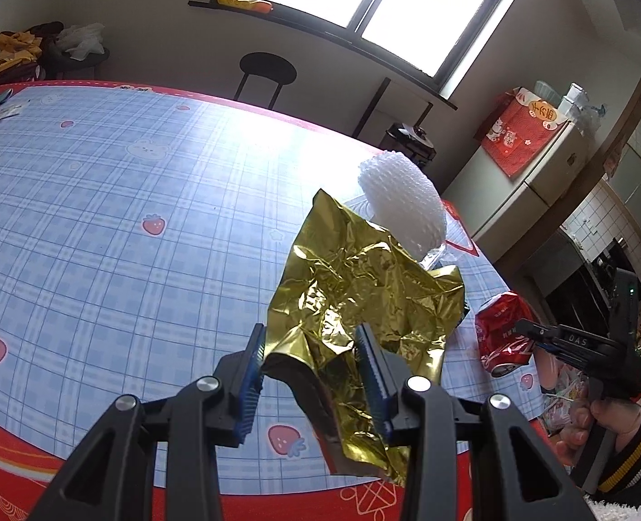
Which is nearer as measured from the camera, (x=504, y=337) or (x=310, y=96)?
(x=504, y=337)

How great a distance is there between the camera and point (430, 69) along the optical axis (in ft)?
4.477

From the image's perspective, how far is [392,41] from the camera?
1.178 m

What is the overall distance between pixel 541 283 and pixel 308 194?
3467mm

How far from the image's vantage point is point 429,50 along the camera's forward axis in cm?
124.8

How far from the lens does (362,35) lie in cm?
111.5

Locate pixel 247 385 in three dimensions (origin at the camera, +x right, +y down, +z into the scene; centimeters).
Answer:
(-2.3, 3.9, 8.0)

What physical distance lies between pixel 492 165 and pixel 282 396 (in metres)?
1.806

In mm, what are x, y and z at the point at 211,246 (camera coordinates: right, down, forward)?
(-107, -14, 261)

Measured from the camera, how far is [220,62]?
0.971 meters

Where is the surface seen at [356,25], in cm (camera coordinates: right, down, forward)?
(19.6, -121.5, 105.3)

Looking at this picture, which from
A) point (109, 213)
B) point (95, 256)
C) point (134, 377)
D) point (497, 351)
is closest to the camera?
point (134, 377)

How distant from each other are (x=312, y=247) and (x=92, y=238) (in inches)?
8.72

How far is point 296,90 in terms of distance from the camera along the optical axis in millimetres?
1202

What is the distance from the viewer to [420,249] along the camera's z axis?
0.268 m

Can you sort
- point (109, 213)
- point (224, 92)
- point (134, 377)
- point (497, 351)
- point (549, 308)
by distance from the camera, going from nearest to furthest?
point (134, 377)
point (109, 213)
point (497, 351)
point (224, 92)
point (549, 308)

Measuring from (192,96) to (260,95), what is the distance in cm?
84.5

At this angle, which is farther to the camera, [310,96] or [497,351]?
[310,96]

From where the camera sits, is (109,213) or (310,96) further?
(310,96)

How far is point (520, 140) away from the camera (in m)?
1.233

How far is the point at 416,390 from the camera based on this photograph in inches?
2.90

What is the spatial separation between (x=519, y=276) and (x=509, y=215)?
67.83 inches

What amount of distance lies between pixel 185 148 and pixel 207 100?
8.76 inches
